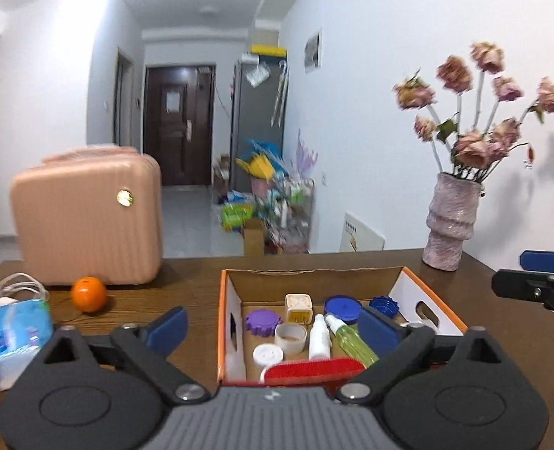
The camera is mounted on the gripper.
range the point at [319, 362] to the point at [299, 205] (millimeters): 1841
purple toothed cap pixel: [263, 322]
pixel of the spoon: Not found
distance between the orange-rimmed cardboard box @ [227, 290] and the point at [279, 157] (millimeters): 2417
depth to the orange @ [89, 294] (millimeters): 374
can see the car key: N
